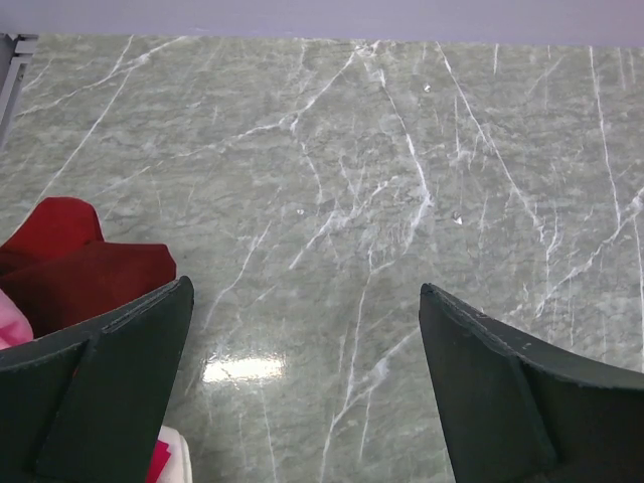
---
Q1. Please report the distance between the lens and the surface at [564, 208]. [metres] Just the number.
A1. 0.461

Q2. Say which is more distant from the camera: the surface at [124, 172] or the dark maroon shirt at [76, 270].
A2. surface at [124, 172]

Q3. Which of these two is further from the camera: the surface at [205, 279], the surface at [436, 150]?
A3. surface at [436, 150]

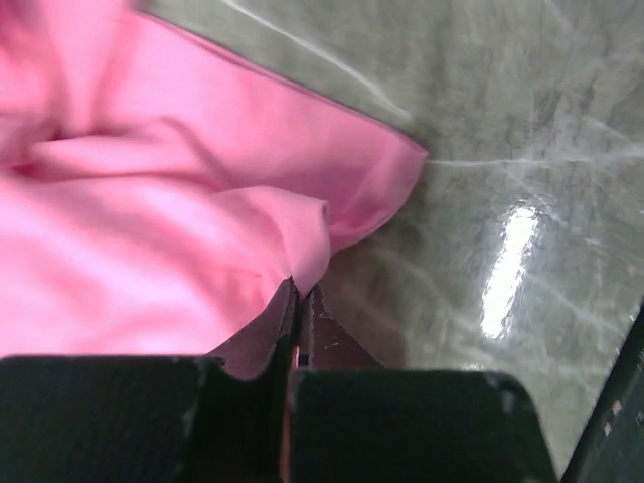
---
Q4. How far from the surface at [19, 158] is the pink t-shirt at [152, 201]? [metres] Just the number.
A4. 0.070

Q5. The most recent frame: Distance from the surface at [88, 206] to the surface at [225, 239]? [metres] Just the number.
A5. 0.069

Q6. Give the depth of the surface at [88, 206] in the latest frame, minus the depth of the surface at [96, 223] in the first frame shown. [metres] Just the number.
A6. -0.116

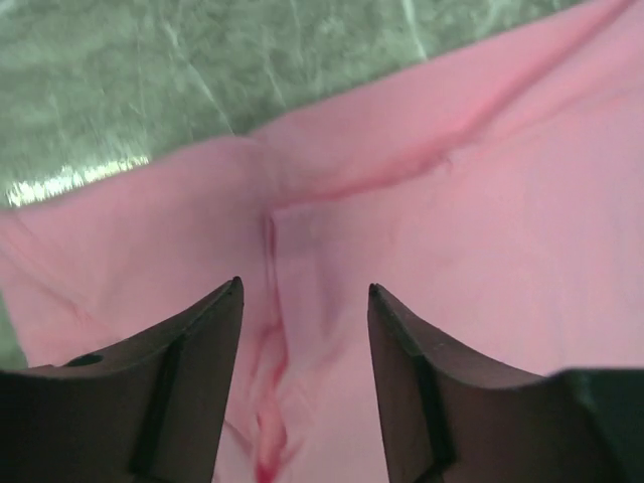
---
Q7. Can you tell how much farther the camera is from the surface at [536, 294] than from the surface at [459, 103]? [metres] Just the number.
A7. 0.049

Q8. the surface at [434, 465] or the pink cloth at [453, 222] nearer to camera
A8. surface at [434, 465]

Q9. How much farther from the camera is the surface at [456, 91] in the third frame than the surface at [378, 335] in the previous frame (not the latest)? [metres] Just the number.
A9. 0.051

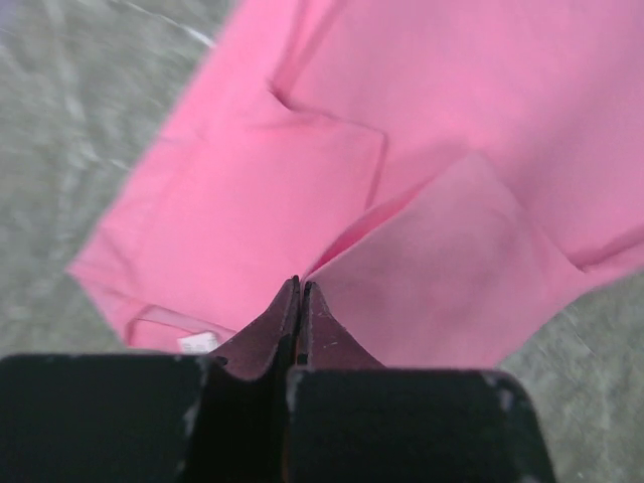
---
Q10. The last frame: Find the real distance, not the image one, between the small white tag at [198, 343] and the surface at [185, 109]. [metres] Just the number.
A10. 0.196

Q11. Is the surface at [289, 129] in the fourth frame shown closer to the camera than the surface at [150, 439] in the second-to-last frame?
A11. No

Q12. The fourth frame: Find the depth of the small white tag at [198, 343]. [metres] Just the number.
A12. 0.327

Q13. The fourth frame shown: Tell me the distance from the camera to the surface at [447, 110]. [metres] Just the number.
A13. 0.288

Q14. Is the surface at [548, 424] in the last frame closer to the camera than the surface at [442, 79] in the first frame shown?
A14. Yes

